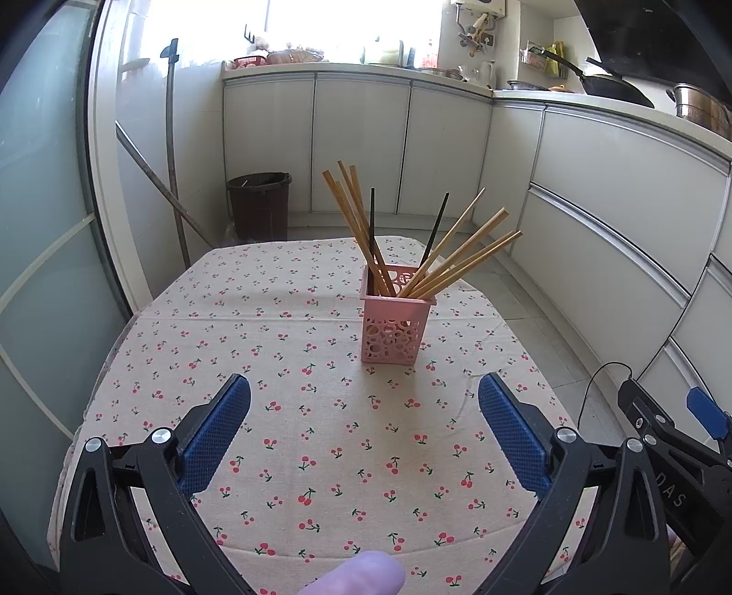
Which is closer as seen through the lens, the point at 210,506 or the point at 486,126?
the point at 210,506

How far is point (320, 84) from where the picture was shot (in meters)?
0.90

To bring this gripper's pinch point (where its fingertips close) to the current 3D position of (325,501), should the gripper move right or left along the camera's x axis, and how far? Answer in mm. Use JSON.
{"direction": "left", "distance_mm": 35}

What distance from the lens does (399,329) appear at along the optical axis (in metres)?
0.30

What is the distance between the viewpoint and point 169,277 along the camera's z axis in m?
0.68

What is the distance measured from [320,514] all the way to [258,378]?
172 mm

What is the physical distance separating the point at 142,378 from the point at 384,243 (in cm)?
51.6

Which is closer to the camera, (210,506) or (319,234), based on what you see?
(210,506)

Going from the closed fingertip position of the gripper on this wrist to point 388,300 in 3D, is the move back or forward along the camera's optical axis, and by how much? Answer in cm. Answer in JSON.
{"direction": "forward", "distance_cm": 15.0}

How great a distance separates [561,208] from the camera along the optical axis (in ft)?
2.38

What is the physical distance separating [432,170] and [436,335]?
104.3cm

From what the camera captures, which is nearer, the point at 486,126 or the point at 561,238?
the point at 561,238

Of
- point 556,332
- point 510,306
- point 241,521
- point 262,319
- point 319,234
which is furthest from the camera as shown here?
point 319,234

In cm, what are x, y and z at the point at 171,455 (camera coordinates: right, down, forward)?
(-5.4, 4.3, 5.5)

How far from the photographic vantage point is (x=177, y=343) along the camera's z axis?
32.9cm

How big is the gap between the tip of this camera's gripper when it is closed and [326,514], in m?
0.17

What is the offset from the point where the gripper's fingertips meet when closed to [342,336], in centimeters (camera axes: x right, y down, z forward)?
(-3.1, 1.5, 24.4)

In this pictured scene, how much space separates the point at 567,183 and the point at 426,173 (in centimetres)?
66.3

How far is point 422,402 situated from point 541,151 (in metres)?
0.97

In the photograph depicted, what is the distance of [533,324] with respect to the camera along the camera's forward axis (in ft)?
2.75

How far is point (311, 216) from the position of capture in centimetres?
126.1

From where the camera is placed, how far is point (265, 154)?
1.05 m

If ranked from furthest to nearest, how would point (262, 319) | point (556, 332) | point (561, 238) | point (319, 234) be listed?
1. point (319, 234)
2. point (556, 332)
3. point (561, 238)
4. point (262, 319)

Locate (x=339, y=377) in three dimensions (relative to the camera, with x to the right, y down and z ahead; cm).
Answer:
(-3.0, 9.1, 31.9)

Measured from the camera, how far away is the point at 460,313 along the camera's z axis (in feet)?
1.42

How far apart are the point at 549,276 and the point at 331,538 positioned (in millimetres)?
964

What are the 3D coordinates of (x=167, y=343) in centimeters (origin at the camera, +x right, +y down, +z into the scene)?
(-28.1, 6.4, 32.6)
